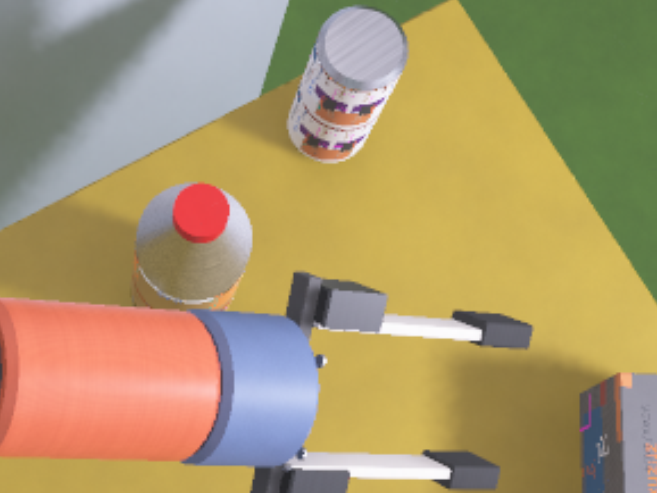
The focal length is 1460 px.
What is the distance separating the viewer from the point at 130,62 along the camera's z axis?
127.1 centimetres

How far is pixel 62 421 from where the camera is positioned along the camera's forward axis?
0.46 m

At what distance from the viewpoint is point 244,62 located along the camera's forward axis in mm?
1447

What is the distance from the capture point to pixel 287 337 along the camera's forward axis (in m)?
0.52

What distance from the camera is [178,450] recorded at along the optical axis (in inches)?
19.39

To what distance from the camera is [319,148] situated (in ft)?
3.15

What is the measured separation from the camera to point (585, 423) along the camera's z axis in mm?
953
